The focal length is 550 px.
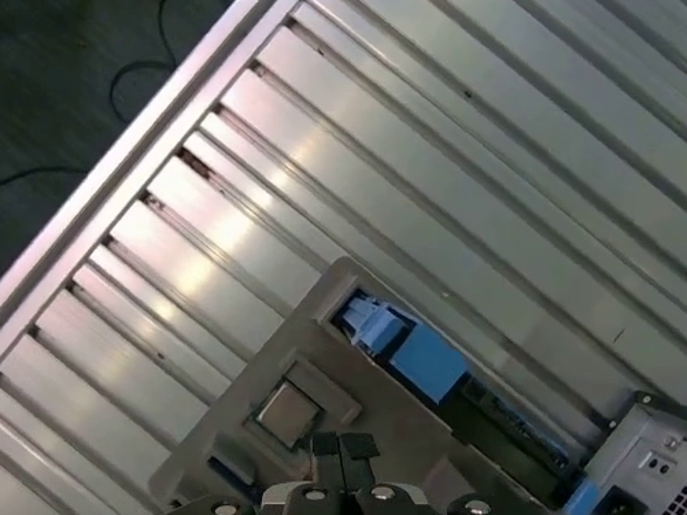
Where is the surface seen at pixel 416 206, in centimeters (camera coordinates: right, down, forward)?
(5.0, -3.6, 38.6)

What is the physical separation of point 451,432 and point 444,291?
17.0 cm

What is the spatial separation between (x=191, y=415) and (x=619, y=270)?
1.038 ft

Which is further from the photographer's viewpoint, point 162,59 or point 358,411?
point 162,59

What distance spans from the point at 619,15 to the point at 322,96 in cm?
22.4

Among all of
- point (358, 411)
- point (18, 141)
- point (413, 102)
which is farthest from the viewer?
point (18, 141)

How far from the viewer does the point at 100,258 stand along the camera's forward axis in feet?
1.198

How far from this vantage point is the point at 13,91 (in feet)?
3.803

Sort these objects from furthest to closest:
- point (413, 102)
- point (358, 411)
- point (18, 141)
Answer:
point (18, 141) > point (413, 102) > point (358, 411)

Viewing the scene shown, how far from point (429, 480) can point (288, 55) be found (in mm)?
309

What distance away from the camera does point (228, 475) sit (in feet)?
1.107

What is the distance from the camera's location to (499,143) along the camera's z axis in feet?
1.290

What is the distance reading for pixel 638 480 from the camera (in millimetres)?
358

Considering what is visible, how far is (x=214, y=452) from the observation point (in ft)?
1.110

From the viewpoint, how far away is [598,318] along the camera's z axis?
0.395 metres

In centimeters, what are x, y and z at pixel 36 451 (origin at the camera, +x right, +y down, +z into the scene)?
(-21.1, 13.4, 35.9)

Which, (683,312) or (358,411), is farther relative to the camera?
(683,312)

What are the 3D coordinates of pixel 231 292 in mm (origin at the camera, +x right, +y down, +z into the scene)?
(-78, 24, 373)

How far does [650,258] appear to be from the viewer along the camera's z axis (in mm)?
400

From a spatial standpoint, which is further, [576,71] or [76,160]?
[76,160]

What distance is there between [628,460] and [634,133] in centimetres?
22.7

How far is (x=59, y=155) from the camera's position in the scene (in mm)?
1167

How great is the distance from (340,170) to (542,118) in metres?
0.149
